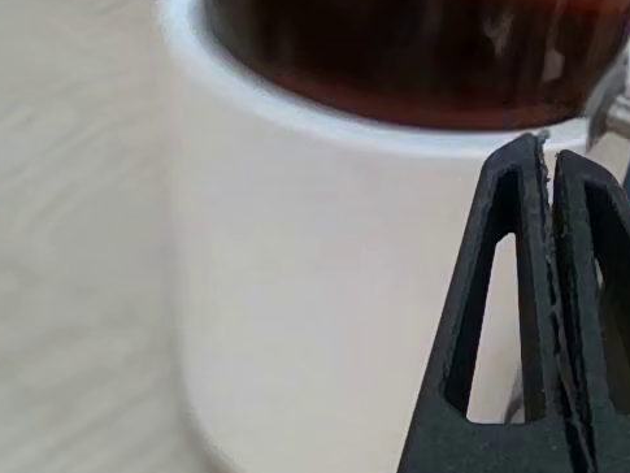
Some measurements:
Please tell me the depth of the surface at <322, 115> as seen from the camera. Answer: About 12.2in
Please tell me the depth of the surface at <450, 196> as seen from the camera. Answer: About 12.1in
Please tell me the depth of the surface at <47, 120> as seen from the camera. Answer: About 29.0in
